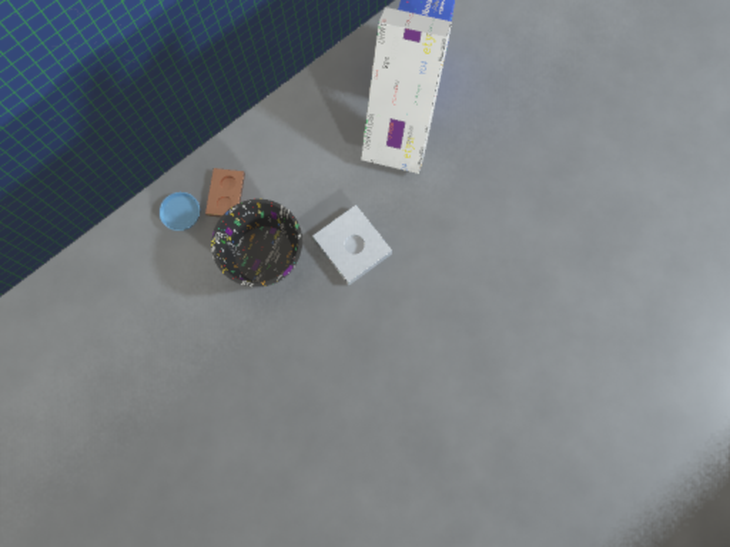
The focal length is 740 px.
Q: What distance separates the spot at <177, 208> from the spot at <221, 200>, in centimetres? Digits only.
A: 5.7
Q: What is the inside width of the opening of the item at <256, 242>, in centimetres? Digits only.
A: 9.8
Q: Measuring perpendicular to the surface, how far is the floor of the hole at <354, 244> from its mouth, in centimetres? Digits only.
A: 0.9
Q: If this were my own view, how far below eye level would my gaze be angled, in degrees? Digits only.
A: 76
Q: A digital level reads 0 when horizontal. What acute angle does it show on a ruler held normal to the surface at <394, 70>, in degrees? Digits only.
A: 29
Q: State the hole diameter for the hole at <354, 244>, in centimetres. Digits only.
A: 2.5
